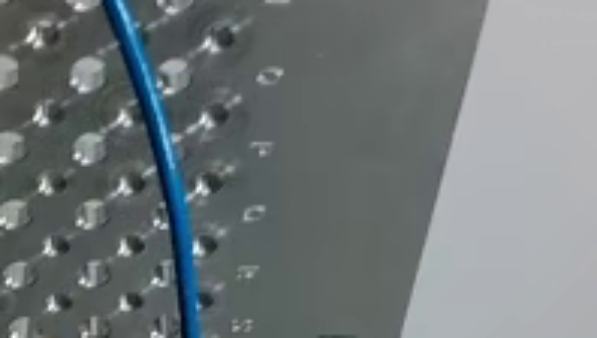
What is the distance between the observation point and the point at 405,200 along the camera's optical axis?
0.25m

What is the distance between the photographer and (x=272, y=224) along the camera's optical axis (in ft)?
0.80

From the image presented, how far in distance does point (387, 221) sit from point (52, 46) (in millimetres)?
100

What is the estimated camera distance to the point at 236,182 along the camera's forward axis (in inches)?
9.24

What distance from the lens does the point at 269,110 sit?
22.6 centimetres

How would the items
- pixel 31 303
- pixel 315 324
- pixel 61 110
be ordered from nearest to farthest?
1. pixel 61 110
2. pixel 31 303
3. pixel 315 324

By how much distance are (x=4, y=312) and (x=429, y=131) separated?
0.12m

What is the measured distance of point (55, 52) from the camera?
0.680ft

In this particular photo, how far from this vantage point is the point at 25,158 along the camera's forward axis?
22.0 cm

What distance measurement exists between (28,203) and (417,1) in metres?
0.11

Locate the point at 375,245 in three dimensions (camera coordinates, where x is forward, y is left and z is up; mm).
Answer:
(254, -21, -21)

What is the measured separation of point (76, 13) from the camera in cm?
20.4

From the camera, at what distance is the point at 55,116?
215 millimetres

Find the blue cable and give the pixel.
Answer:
(173, 170)

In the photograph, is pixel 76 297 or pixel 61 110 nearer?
pixel 61 110

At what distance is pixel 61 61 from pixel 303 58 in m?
0.06

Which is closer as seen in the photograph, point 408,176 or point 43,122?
point 43,122

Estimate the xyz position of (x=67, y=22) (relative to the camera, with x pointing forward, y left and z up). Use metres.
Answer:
(0.204, 0.052, 0.033)
